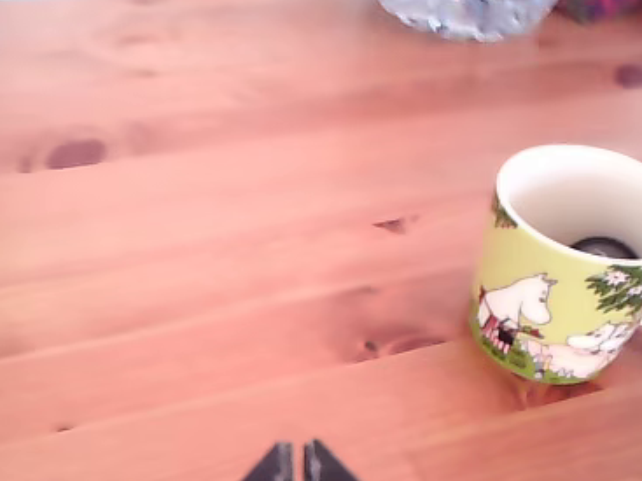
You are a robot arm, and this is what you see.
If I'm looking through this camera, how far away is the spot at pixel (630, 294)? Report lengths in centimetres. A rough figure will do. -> It's roughly 33 cm from the lens.
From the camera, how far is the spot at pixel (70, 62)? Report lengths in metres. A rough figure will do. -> Looks like 0.55 m.
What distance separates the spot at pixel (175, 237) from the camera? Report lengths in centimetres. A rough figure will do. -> The camera is 42 cm from the spot at pixel (175, 237).
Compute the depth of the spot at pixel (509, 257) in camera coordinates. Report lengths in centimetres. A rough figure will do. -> About 34 cm.
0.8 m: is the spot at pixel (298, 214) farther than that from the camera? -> No
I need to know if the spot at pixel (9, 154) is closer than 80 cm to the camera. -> Yes
